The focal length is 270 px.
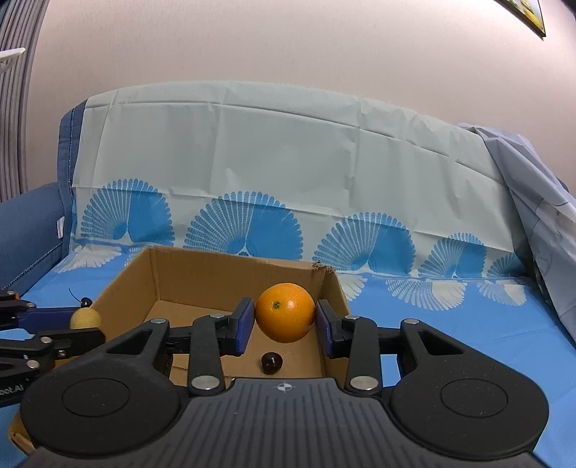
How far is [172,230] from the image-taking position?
58.9 cm

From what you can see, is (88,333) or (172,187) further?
(172,187)

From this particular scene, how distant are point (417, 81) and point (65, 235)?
44.40 inches

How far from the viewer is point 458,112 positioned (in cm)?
70.1

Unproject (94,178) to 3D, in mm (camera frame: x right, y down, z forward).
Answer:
(-478, -160, 537)

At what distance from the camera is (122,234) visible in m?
0.583

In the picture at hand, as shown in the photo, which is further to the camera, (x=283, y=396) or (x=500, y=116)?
(x=500, y=116)

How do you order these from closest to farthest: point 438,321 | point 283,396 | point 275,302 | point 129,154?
point 283,396, point 275,302, point 438,321, point 129,154

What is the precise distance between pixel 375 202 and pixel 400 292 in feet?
0.725

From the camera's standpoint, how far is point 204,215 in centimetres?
58.7

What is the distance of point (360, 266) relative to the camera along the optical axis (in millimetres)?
652

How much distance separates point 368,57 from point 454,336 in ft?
2.564

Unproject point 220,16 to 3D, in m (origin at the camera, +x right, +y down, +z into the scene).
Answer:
(-0.196, -0.683, 0.582)

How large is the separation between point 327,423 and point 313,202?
585 mm

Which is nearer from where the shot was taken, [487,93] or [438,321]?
[438,321]

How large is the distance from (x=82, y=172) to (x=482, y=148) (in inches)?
45.03

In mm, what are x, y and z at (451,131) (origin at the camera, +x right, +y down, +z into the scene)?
(474, -313, 610)

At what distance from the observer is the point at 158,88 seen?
21.01 inches

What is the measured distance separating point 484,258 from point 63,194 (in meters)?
1.238

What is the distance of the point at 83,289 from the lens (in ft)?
1.396

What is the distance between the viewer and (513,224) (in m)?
0.654

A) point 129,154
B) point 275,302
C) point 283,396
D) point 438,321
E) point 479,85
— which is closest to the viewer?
point 283,396

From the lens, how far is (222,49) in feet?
2.045
